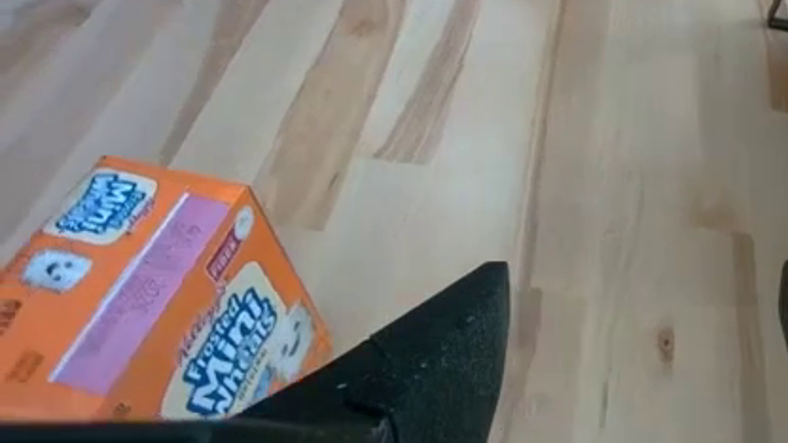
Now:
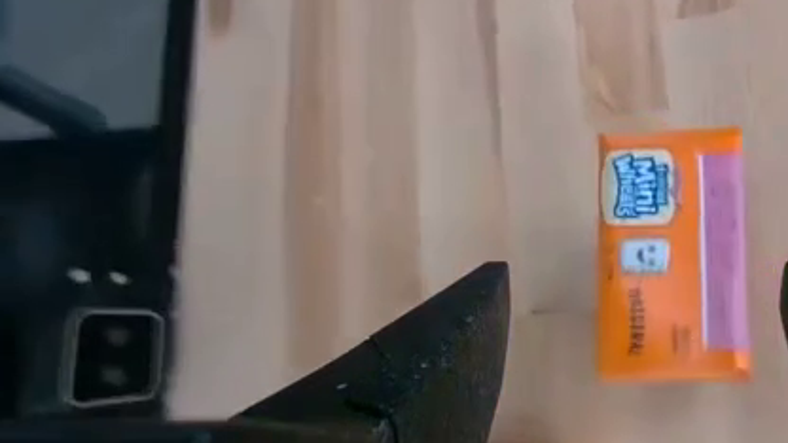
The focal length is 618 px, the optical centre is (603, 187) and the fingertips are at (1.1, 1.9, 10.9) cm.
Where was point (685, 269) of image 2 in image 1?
[88, 295]
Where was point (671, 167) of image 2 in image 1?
[149, 197]
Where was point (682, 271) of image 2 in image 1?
[84, 296]
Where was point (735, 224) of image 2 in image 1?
[175, 266]
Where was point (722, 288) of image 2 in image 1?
[112, 326]
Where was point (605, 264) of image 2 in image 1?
[9, 267]
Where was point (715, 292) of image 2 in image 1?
[101, 328]
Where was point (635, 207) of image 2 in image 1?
[83, 222]
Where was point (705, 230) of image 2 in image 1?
[138, 264]
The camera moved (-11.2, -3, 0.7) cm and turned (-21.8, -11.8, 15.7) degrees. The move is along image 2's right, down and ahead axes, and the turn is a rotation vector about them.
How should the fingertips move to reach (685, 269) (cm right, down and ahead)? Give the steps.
In image 1: (88, 295)
Lens distortion: small
With the camera's turn undone = (88, 295) rotated by (21.8, 11.8, -15.7) degrees = (294, 161)
Shift in x = 294 - 685 = -391 px
Pixels from centre = 294 - 603 = -309 px
Depth = (focal length · move right - pixels from centre · move ahead) / shift = (618 · (-11.2) - (-309) · 0.7) / (-391) = (-6921.6 - (-216.3)) / (-391) = -6705.3 / (-391) = 17.1 cm
Right of the camera = (x - centre x) · depth / focal length = (685 - 603) · 17.1 / 618 = 2.3 cm
Down from the camera = (y - centre y) · depth / focal length = (269 - 187) · 17.1 / 618 = 2.3 cm
Offset = (right, down, depth) - fingertips = (2.3, 2.3, 17.1) - (1.1, 1.9, 10.9) = (1.2, 0.4, 6.2) cm
Between the fingers? no
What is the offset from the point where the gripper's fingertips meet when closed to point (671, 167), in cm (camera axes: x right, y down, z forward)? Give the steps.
In image 1: (149, 197)
Lens distortion: small
With the camera's turn undone = (149, 197) rotated by (21.8, 11.8, -15.7) degrees = (298, 67)
Shift in x = 298 - 671 = -373 px
Pixels from centre = 298 - 603 = -305 px
Depth = (focal length · move right - pixels from centre · move ahead) / shift = (618 · (-11.2) - (-305) · 0.7) / (-373) = (-6921.6 - (-213.5)) / (-373) = -6708.1 / (-373) = 18.0 cm
Right of the camera = (x - centre x) · depth / focal length = (671 - 603) · 18.0 / 618 = 2.0 cm
Down from the camera = (y - centre y) · depth / focal length = (167 - 187) · 18.0 / 618 = -0.6 cm
Offset = (right, down, depth) - fingertips = (2.0, -0.6, 18.0) - (1.1, 1.9, 10.9) = (0.9, -2.5, 7.1) cm
Between the fingers? no
